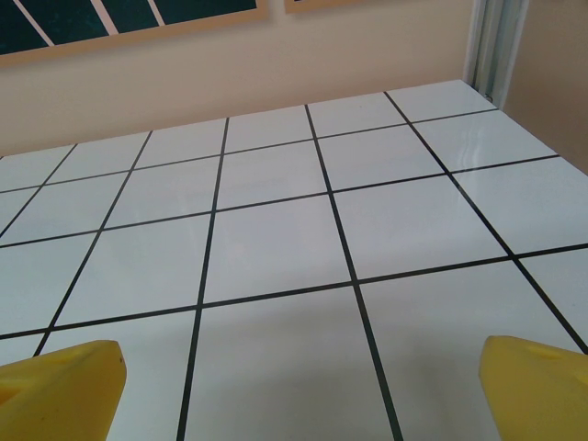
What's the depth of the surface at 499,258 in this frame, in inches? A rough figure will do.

9 inches

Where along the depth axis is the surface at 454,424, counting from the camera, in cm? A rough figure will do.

16 centimeters

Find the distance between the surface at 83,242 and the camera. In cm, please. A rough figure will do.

30 centimeters

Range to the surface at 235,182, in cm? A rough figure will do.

34 centimeters

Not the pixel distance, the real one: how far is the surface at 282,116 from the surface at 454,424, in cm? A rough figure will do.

36 centimeters

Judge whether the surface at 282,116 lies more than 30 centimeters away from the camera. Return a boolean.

true

